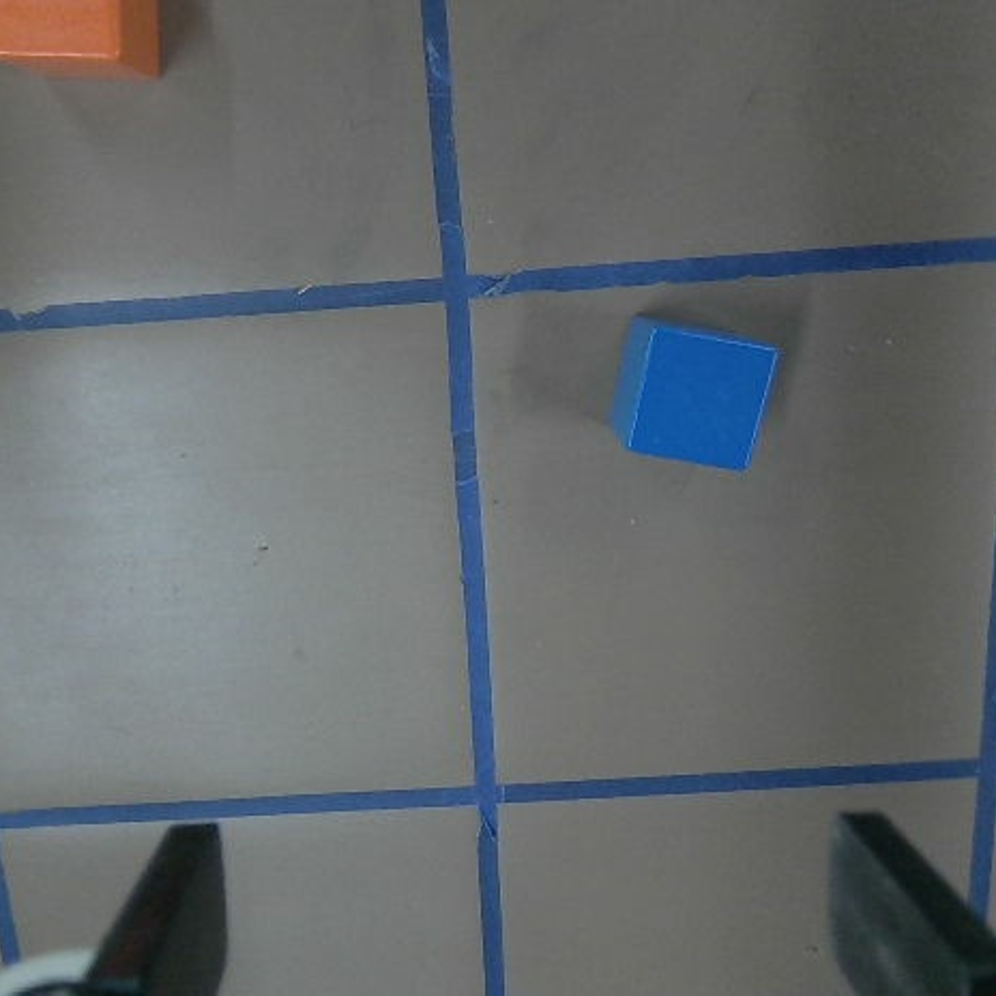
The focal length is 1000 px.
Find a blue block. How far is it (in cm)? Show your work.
Location: (692, 385)
Edges: (621, 381), (762, 410)
Apparent size = √((762 − 621)² + (410 − 381)²) = 144 px
True size ≈ 5.5 cm
Depth = focal length × true size / apparent size = 1000 × 5.5 / 144 = 38.2 cm
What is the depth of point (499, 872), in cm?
48.5
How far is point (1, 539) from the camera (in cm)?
44.9
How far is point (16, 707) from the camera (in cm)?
46.9
